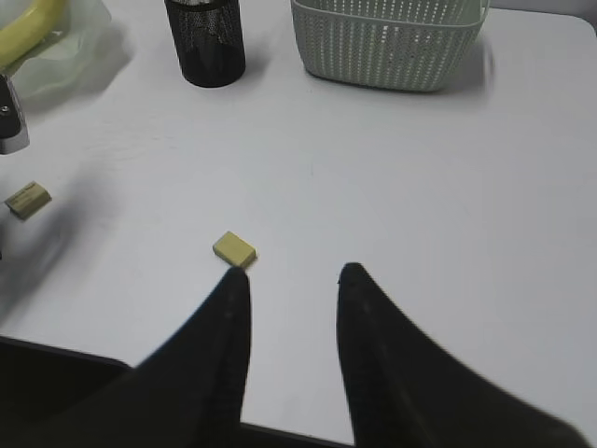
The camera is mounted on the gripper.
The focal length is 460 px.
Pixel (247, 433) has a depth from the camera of 30.9 cm.
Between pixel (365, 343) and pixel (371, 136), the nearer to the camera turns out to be pixel (365, 343).
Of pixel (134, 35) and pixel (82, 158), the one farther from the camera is pixel (134, 35).
